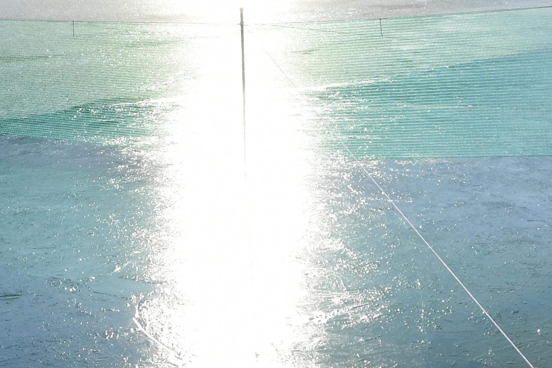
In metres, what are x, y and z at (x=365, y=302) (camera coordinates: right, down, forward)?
(0.53, 0.70, 5.83)

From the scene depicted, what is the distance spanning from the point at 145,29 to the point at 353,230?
13.1 meters

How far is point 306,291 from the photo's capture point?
19.8ft

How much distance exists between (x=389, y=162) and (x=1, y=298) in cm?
410

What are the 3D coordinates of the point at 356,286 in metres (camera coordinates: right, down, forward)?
(0.50, 0.63, 6.09)

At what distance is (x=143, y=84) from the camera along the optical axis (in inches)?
515

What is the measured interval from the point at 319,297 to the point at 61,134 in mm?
5260

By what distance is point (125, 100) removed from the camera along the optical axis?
12.1 m

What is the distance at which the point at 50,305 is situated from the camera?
588cm

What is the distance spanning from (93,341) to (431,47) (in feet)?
37.0

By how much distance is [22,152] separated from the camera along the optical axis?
9.65 meters

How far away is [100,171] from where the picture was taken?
8.88 metres

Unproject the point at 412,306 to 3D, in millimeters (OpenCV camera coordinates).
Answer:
(805, 713, 5763)

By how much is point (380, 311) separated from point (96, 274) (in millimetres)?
1899

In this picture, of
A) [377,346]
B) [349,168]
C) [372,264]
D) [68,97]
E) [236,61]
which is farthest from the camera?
[236,61]

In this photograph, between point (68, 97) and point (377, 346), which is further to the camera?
point (68, 97)

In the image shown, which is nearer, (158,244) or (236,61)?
(158,244)

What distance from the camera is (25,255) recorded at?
6.74 meters

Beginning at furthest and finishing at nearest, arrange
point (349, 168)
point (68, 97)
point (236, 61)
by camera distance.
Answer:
point (236, 61) > point (68, 97) > point (349, 168)

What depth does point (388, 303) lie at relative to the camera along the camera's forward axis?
19.0 feet

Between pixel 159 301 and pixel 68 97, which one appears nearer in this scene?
pixel 159 301

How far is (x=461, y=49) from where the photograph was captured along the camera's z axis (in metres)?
15.5

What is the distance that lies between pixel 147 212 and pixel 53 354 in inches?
99.5
